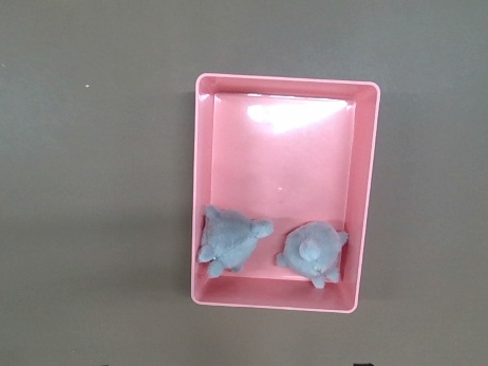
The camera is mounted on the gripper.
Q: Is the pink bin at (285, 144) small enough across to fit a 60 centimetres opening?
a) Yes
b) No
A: a
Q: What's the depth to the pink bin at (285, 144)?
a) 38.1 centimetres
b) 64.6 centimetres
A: b
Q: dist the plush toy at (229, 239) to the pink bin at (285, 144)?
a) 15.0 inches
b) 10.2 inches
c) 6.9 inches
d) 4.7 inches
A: c
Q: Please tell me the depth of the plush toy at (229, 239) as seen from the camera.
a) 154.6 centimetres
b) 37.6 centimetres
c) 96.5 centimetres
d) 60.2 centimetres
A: d
